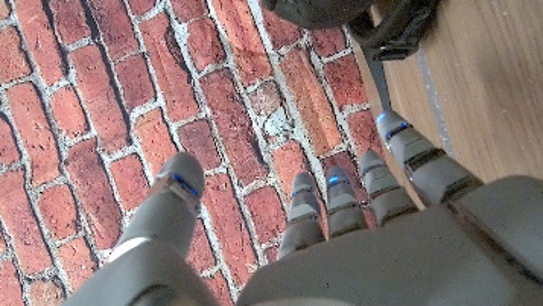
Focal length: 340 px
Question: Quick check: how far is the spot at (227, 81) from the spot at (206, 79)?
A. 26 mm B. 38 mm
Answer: B

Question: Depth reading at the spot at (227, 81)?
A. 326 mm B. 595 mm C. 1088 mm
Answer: B

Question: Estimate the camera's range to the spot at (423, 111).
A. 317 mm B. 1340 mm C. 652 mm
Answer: A

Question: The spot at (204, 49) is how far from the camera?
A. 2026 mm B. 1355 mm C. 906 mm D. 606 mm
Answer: D

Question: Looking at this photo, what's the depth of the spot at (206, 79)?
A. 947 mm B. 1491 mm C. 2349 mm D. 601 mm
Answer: D

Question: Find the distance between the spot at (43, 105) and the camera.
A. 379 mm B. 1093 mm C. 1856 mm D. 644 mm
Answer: D

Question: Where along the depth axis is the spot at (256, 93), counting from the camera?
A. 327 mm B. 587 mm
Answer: B

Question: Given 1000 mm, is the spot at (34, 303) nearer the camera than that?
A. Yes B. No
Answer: A

